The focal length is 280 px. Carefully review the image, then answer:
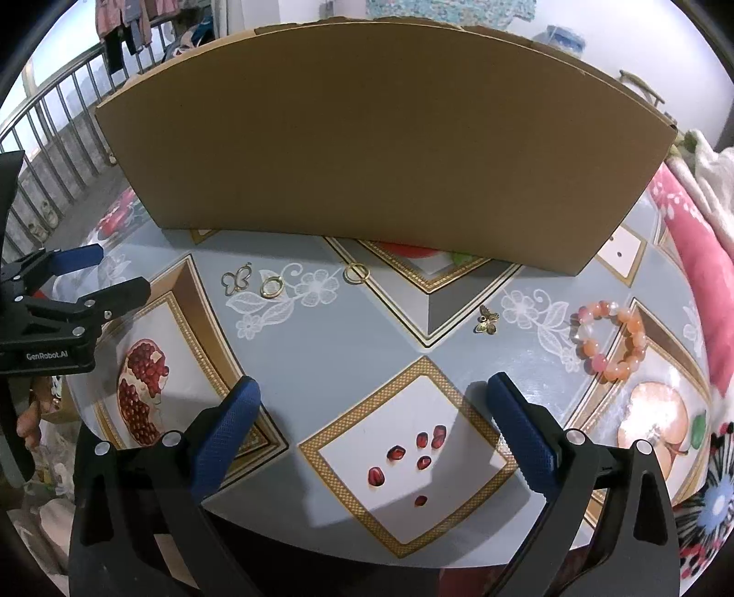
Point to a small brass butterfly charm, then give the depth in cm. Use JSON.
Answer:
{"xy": [487, 320], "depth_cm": 13.2}

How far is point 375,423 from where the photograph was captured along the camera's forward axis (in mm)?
109

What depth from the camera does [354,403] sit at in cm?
11.3

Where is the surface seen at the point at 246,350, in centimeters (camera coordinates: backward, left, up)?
(-12.4, 6.2, -2.3)

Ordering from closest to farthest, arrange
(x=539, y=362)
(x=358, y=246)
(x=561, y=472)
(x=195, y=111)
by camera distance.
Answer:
(x=561, y=472) → (x=195, y=111) → (x=539, y=362) → (x=358, y=246)

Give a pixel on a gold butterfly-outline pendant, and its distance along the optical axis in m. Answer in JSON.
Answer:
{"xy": [236, 279], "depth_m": 0.144}

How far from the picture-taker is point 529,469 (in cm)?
6.7

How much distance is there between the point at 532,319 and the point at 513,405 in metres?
0.064

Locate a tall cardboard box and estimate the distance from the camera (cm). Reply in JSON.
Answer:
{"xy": [367, 137], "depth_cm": 9.6}

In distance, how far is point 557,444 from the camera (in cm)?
6.2

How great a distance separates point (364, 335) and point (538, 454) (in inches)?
3.50

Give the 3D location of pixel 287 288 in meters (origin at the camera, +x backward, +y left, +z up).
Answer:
(-0.141, 0.045, 0.007)

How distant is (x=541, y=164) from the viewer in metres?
0.089

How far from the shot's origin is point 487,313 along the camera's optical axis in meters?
0.134

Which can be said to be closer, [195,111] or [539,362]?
[195,111]

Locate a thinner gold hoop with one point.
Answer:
[357,271]

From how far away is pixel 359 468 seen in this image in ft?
0.328

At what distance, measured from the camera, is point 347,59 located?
0.067 metres

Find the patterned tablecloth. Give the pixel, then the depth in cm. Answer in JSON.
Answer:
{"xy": [348, 331], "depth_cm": 13.0}

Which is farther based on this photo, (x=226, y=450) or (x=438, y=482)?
(x=438, y=482)

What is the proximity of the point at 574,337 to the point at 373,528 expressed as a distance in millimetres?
138

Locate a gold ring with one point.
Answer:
(271,286)

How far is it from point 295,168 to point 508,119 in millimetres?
92
